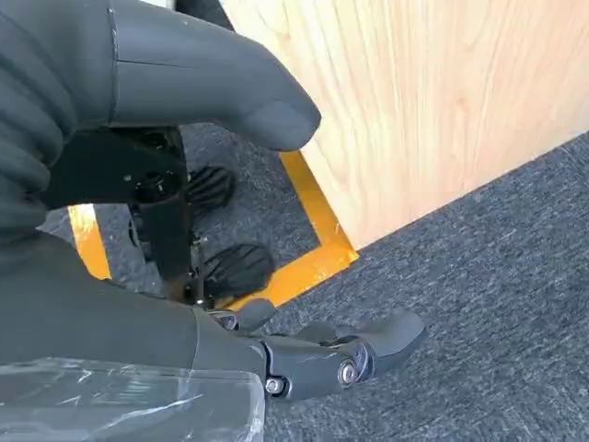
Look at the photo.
What depth would a depth sensor at the camera report for the spot at pixel (506, 123)?
(a) 124.6 centimeters (b) 27.3 centimeters (c) 12.8 centimeters (d) 58.3 centimeters
(d) 58.3 centimeters
The spot at pixel (519, 358) is how far from the camera?
(a) 65.3 centimeters (b) 16.9 centimeters (c) 33.3 centimeters (d) 8.6 centimeters
(a) 65.3 centimeters
Which one is closer to the lens, the spot at pixel (550, 365) or the spot at pixel (335, 188), in this image?
(a) the spot at pixel (550, 365) (b) the spot at pixel (335, 188)
(b) the spot at pixel (335, 188)
Between the spot at pixel (452, 121) and the spot at pixel (519, 239), what's closest to the camera?
(a) the spot at pixel (452, 121) (b) the spot at pixel (519, 239)
(a) the spot at pixel (452, 121)
What is the distance between the camera and the spot at pixel (578, 54)?
(a) 49.7 centimeters (b) 23.1 centimeters
(a) 49.7 centimeters
How far would I have to move to get from the spot at pixel (335, 188) to the spot at pixel (550, 365) in a straight line?
(a) 87.9 centimeters (b) 14.4 centimeters (c) 26.3 centimeters (d) 48.1 centimeters
(d) 48.1 centimeters
